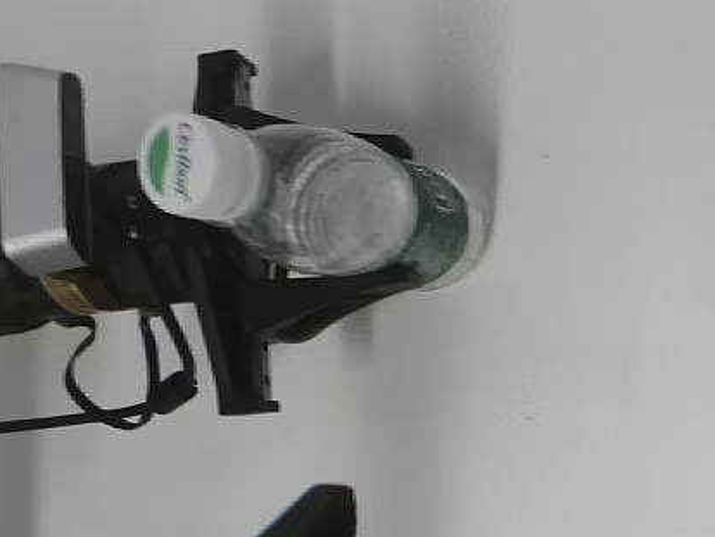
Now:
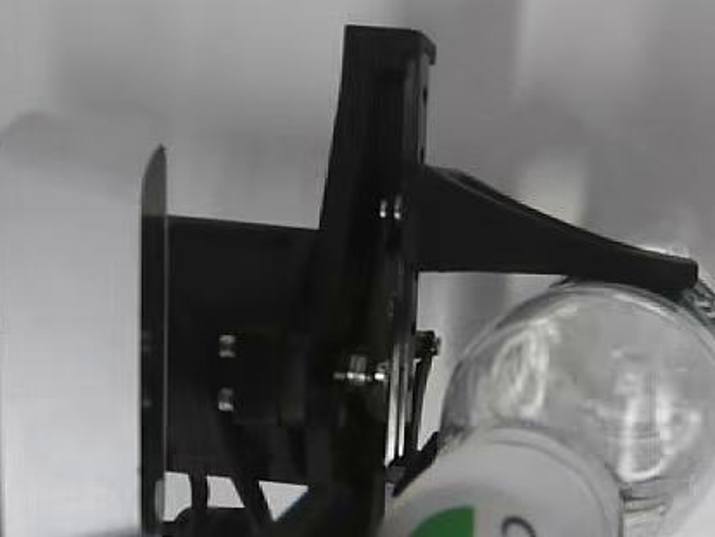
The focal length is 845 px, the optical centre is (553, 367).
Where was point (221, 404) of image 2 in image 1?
[131, 234]
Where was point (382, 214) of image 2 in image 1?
hidden
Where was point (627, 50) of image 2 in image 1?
[407, 91]
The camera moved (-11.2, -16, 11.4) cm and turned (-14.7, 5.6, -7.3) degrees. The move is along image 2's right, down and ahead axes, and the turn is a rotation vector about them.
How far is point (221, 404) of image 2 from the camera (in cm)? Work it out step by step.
Same point in image 1: (131, 234)
Lens distortion: small
Without the rotation = (131, 234) rotated by (14.7, -5.6, 7.3) degrees = (16, -87)
Parallax in y = -87 - 404 = -491 px
Pixels from centre = -87 - 367 = -454 px
Depth = (focal length · move down - pixels from centre · move ahead) / parallax = (845 · (-16) - (-454) · 11.4) / (-491) = (-13520 - (-5175.6)) / (-491) = -8344.4 / (-491) = 17.0 cm
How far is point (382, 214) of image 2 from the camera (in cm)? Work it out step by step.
Same point in image 1: hidden, so can't triangulate
Depth by eye ≈ 17.9 cm
